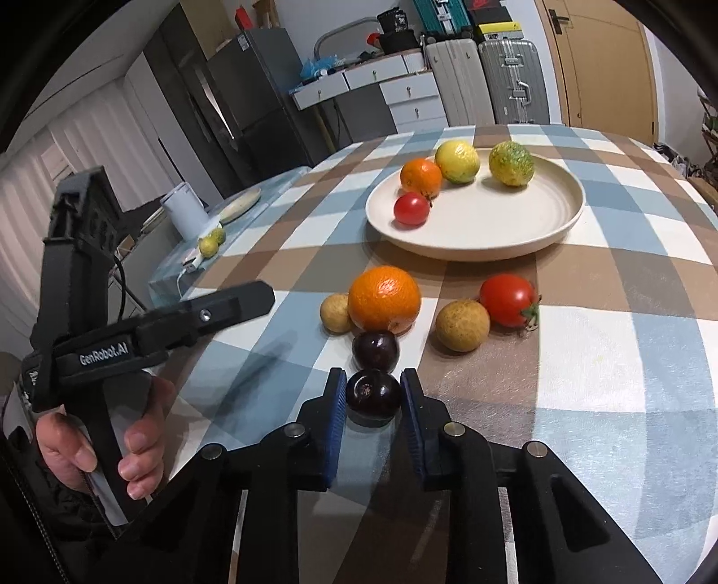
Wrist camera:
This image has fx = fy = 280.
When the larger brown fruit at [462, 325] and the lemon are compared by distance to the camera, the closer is the larger brown fruit.
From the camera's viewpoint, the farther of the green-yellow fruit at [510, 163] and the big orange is the green-yellow fruit.
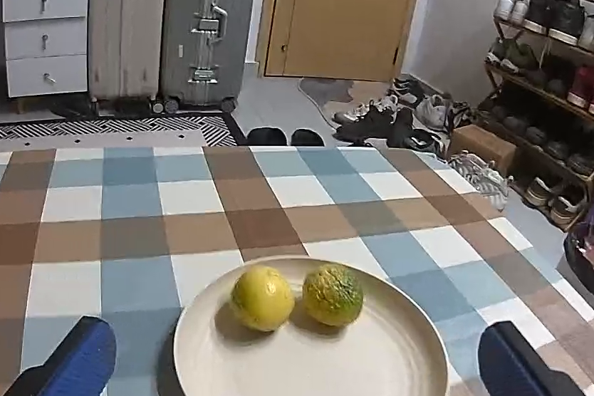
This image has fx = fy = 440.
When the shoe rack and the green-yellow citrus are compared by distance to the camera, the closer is the green-yellow citrus.
